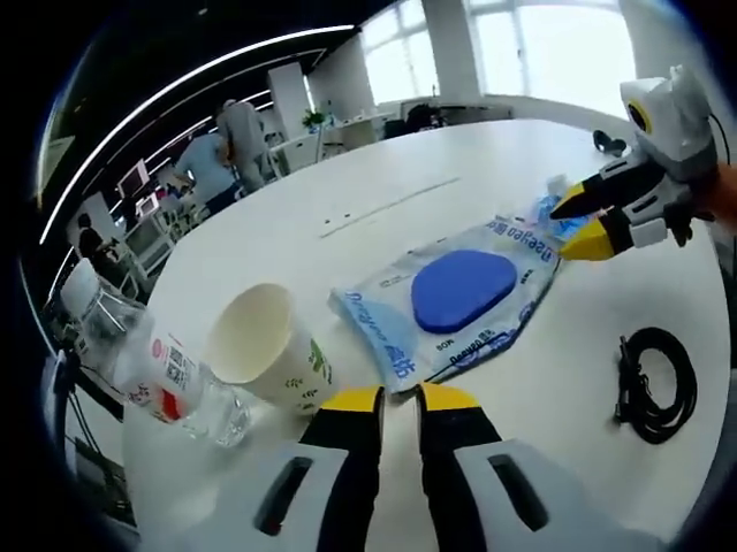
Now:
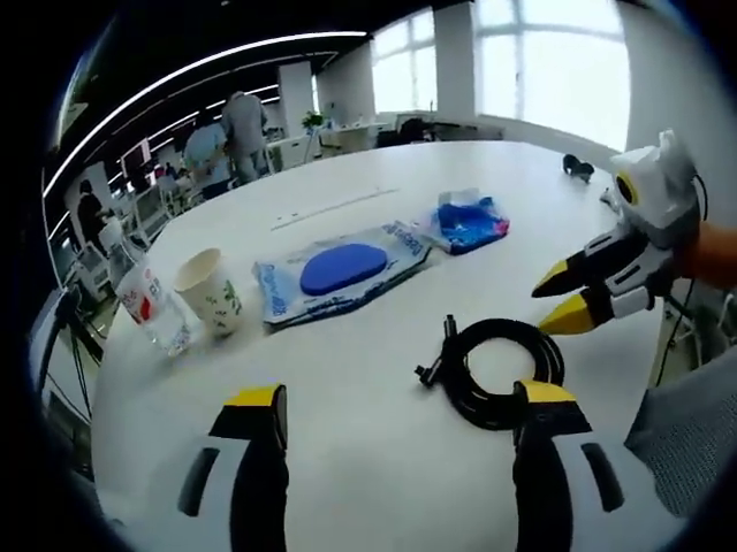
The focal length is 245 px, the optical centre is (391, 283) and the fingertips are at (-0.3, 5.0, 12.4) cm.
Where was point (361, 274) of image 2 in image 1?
[499, 294]
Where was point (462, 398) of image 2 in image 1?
[645, 422]
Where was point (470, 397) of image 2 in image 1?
[648, 418]
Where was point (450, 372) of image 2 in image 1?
[636, 400]
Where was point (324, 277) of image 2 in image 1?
[451, 305]
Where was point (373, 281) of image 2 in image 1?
[517, 302]
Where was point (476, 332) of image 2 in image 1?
[635, 347]
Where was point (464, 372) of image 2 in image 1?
[647, 396]
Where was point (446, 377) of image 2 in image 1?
[632, 407]
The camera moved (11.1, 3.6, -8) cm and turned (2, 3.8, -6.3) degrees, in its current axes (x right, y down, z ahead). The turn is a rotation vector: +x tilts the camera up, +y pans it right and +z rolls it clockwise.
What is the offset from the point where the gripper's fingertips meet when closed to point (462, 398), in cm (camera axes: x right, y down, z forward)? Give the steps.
Match in image 1: (645, 422)
Lens distortion: too large to triangulate
Depth by eye ≈ 16.2 cm
Right of the camera ≈ 5.2 cm
Down from the camera ≈ 8.5 cm
From the fingertips = (right, down, depth) - fingertips = (5.2, 8.5, 16.2) - (-0.3, 5.0, 12.4) = (5.5, 3.5, 3.8) cm
Is that point where the fingertips would close? no
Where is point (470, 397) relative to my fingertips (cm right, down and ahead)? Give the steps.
Match in image 1: (648, 418)
Lens distortion: too large to triangulate
Depth by eye ≈ 16.2 cm
Right of the camera ≈ 5.9 cm
Down from the camera ≈ 8.5 cm
From the fingertips = (right, down, depth) - fingertips = (5.9, 8.5, 16.2) - (-0.3, 5.0, 12.4) = (6.2, 3.5, 3.8) cm
Is that point where the fingertips would close? no
